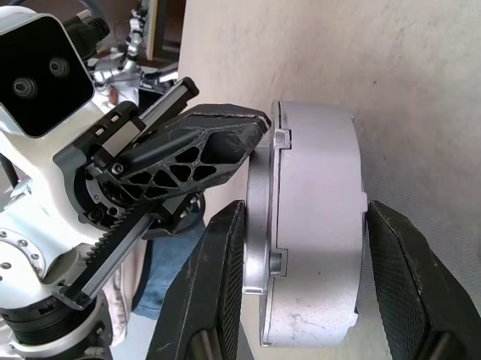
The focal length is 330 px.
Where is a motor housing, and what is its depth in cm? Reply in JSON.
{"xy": [318, 223], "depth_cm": 8.6}
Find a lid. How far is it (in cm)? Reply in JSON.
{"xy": [257, 238], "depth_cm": 9.7}
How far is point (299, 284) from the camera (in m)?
0.088
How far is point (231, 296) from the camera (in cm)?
7.2
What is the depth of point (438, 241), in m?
0.103
